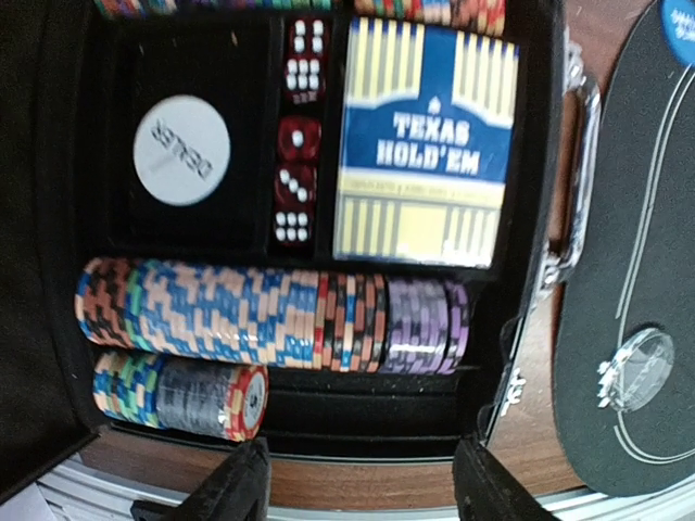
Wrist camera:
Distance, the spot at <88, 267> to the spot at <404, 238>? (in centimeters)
Around 13.2 cm.

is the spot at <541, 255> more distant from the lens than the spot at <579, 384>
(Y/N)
N

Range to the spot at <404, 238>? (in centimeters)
I'd say 13.9 cm.

